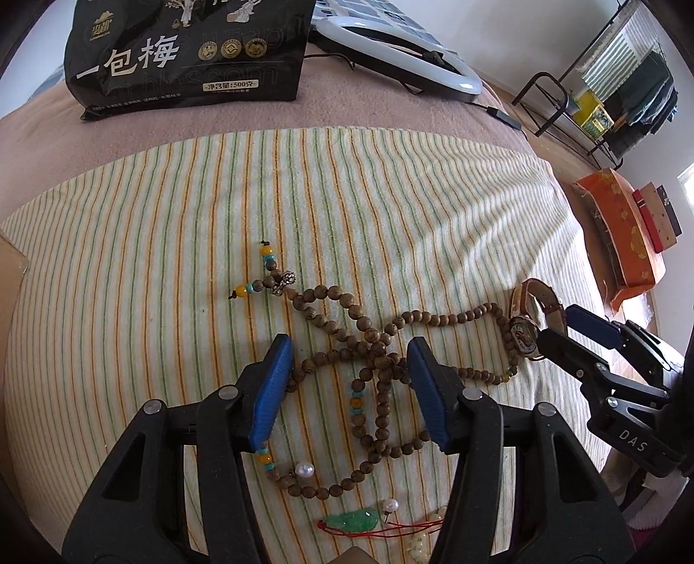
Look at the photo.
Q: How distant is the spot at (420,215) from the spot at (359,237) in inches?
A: 1.9
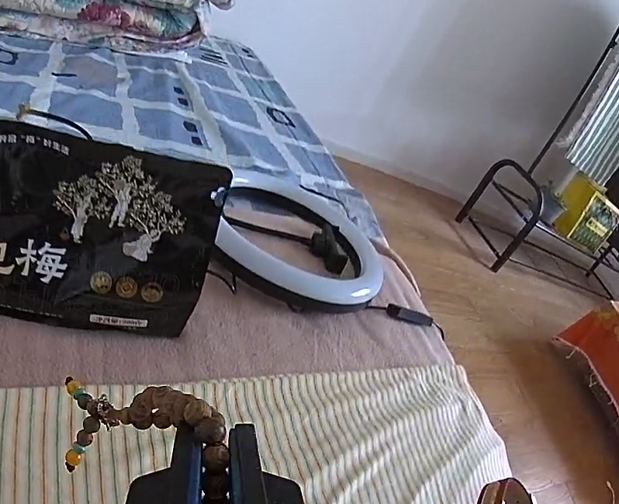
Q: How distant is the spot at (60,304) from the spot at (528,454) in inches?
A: 46.7
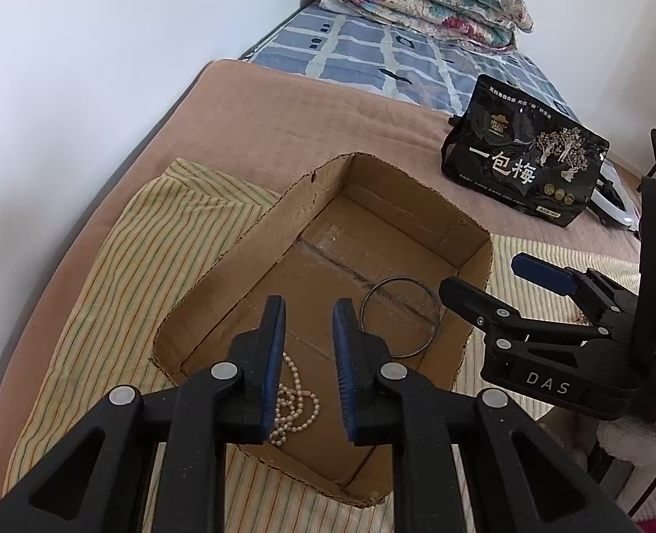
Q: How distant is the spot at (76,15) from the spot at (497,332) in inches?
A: 15.2
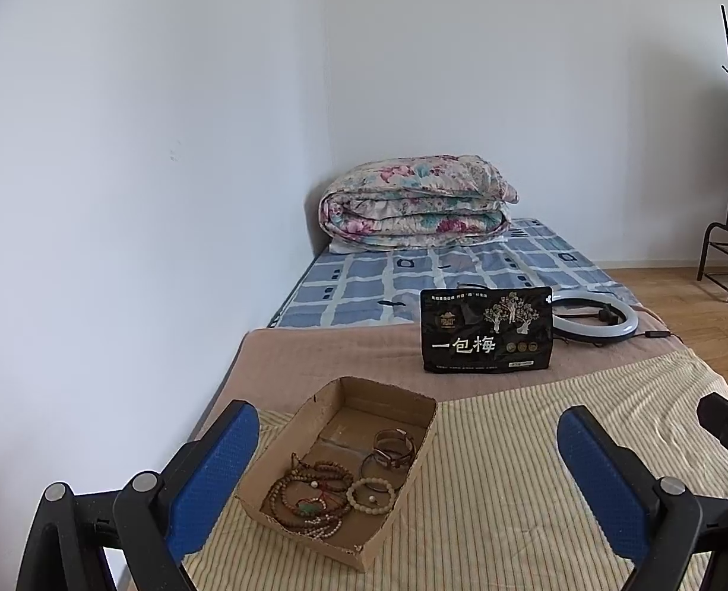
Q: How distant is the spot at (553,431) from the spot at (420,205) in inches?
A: 39.8
